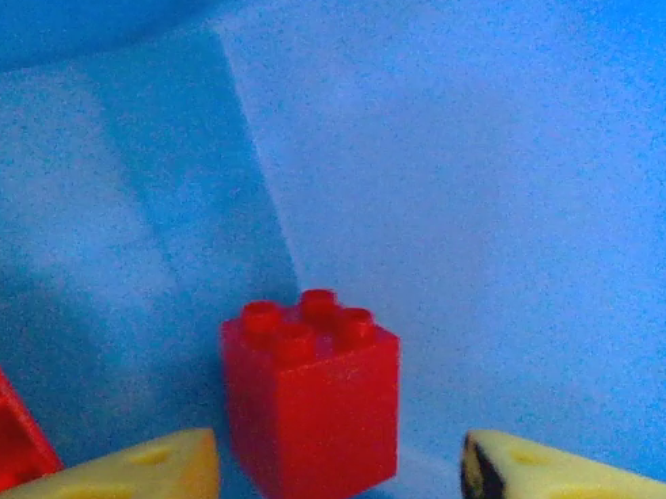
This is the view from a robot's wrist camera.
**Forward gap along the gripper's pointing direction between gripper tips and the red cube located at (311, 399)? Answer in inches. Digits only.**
0.6

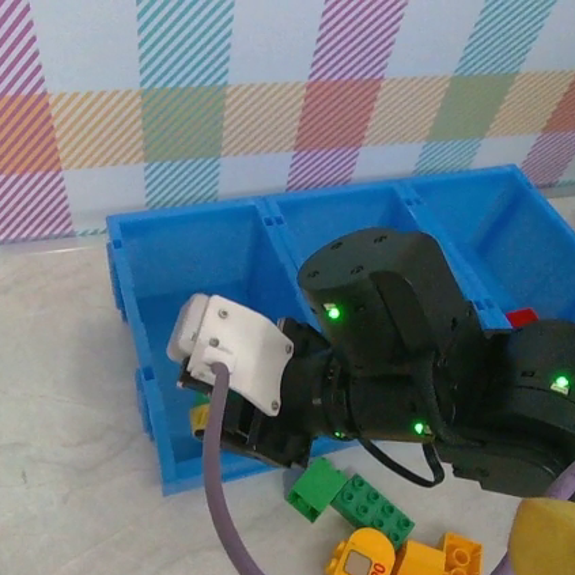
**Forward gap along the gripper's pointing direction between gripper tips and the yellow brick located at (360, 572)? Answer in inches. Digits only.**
8.5

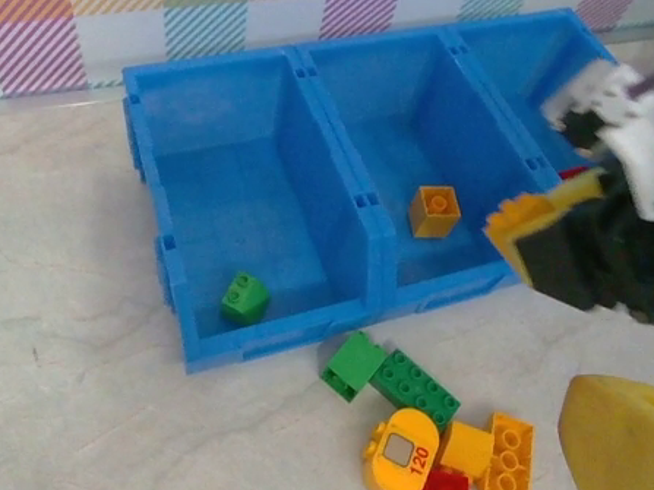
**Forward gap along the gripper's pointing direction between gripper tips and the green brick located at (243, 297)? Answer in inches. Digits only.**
12.2

